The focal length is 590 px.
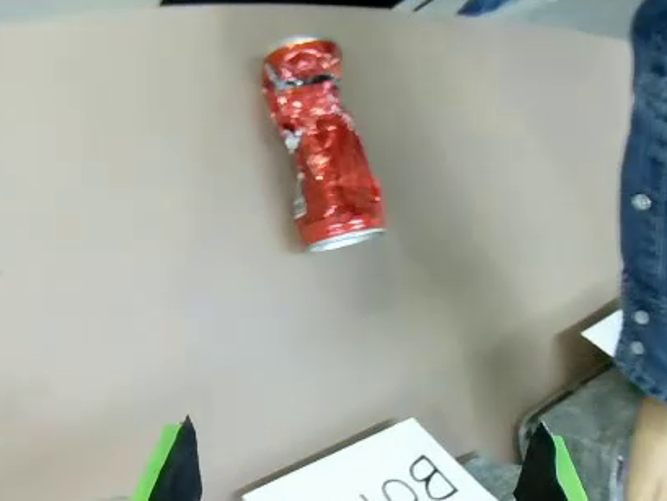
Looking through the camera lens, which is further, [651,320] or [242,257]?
[242,257]

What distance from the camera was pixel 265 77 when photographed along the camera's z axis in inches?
14.56

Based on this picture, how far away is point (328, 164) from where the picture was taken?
35.3 cm

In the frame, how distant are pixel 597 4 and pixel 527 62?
6.735 ft

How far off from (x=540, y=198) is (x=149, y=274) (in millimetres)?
354

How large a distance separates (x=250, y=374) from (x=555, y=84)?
422mm

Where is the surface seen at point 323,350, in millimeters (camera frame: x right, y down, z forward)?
(-6, 64, 380)

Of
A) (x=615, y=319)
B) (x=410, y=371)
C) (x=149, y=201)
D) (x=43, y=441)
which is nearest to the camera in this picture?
(x=43, y=441)

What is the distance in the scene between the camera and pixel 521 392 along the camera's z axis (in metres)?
0.470

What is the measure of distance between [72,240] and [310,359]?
165 millimetres

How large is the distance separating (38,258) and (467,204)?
318mm

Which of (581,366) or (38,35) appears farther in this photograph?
(581,366)

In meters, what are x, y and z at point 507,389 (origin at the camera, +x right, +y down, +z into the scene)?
(0.144, 0.112, 0.462)

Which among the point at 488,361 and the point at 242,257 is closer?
the point at 242,257

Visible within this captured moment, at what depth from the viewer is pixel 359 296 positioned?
15.74 inches

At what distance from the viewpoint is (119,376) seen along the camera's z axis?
310 mm

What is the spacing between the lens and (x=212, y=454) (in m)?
0.330

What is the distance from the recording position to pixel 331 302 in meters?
0.388

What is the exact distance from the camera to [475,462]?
0.413 meters

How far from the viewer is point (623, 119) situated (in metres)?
0.625

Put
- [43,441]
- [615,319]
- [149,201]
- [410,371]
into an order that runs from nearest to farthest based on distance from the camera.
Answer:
[43,441] → [149,201] → [410,371] → [615,319]

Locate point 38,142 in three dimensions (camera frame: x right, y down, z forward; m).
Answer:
(-0.166, -0.064, 0.304)

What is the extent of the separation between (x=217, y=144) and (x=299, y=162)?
0.174 ft
